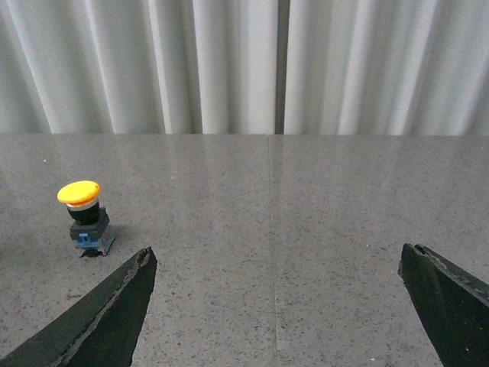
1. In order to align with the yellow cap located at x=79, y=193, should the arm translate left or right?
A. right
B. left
B
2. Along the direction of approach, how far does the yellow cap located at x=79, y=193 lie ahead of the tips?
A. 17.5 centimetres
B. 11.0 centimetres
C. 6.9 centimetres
A
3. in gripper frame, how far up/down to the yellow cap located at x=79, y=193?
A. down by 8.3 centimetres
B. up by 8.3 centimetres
A
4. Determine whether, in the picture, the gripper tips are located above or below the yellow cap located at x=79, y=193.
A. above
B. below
B
